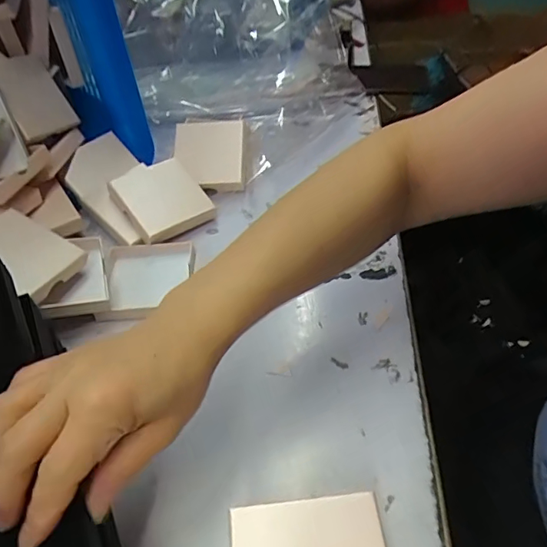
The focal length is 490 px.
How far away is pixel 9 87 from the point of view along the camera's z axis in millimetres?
470

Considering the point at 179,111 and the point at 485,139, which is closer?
the point at 485,139

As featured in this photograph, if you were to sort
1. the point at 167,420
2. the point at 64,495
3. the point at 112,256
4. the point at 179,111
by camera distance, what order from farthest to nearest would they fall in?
the point at 179,111 > the point at 112,256 > the point at 167,420 > the point at 64,495

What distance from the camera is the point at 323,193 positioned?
0.322 metres

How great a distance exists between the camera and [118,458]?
0.812 ft

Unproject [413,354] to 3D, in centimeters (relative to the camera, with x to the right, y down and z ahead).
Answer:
(10.8, 6.2, 38.1)

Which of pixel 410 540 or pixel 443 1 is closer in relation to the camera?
pixel 410 540

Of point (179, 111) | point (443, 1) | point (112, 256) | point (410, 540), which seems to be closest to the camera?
point (410, 540)

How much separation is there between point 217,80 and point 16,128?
0.877 feet

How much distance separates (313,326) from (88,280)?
0.668ft

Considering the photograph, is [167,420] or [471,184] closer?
[167,420]

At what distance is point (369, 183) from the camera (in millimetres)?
325

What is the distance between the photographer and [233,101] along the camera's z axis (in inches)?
24.95

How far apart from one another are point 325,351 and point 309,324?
1.18 inches

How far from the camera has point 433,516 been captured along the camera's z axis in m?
0.300

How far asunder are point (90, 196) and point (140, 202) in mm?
59

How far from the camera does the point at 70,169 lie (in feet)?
1.633

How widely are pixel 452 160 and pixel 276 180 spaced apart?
0.849ft

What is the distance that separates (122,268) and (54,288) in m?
0.071

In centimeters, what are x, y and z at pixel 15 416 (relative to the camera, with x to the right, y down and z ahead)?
(-12.3, 6.8, 23.7)

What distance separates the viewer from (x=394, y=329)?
40.0cm

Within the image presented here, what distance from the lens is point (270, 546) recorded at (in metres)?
0.252

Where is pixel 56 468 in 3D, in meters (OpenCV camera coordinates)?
(-0.100, 0.090, 0.229)
